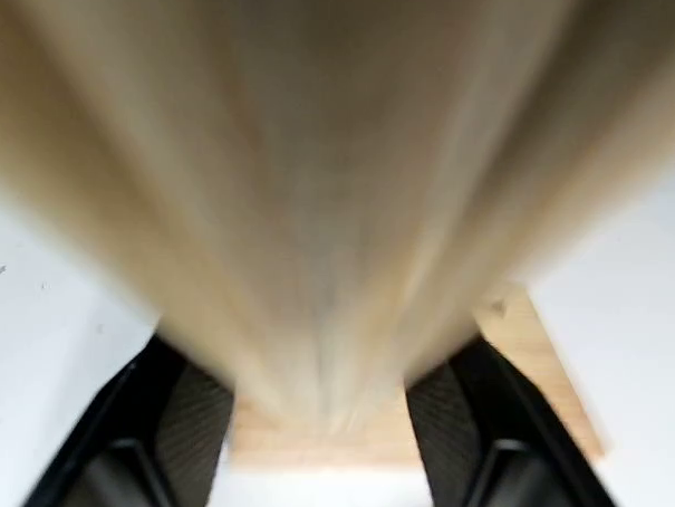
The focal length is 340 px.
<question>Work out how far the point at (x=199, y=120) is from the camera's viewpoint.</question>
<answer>70 millimetres.</answer>
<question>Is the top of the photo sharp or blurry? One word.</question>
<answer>Blurry</answer>
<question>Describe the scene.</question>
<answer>A large tan, wood-coloured object very close to the camera fills the upper part of the view and narrows towards the middle. Two black gripper fingers reach in from the bottom corners. Behind them, a light wooden piece lies on a white surface.</answer>
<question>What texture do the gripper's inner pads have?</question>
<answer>They have a fine ridged or cross-hatched texture.</answer>
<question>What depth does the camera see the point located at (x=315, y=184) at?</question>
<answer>71 millimetres.</answer>
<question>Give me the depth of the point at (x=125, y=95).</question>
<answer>71 millimetres.</answer>
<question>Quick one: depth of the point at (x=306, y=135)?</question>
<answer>69 millimetres.</answer>
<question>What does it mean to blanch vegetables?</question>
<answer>Boil briefly, then cool in ice water</answer>
